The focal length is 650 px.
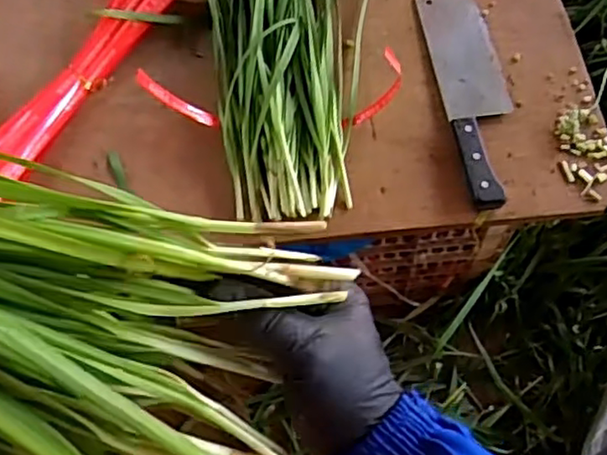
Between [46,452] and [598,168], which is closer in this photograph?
[46,452]

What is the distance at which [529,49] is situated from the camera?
661 millimetres

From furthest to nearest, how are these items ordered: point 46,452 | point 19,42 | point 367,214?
point 19,42 → point 367,214 → point 46,452

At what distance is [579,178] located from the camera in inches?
23.36

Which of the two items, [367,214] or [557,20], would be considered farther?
[557,20]

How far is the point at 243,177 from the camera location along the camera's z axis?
23.75 inches

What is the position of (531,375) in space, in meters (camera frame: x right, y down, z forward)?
(0.283, 0.184, 0.781)

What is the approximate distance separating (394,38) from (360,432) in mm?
479

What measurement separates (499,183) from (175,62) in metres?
0.349

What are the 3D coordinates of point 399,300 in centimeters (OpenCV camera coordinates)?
(12.5, 9.5, 83.6)

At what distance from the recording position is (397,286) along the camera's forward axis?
0.819 meters

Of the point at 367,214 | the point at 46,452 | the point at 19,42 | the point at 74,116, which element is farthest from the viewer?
the point at 19,42

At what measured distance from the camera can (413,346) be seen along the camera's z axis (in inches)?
31.93

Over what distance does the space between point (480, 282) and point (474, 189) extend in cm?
23.1

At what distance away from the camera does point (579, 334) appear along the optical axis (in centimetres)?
77.9

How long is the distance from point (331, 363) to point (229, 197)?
12.64 inches

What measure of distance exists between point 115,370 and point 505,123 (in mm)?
469

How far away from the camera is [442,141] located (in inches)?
24.05

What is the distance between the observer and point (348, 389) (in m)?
0.307

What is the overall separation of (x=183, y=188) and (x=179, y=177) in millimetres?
14

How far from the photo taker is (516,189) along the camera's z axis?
59.4 centimetres

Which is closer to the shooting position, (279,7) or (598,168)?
(598,168)

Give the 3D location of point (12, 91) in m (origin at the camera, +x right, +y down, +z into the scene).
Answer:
(-0.292, -0.137, 0.693)
